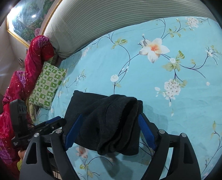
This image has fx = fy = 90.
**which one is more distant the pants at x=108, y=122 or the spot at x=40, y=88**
The spot at x=40, y=88.

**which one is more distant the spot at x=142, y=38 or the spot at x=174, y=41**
The spot at x=142, y=38.

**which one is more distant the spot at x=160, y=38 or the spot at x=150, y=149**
The spot at x=160, y=38.

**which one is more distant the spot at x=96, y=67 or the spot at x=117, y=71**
The spot at x=96, y=67.

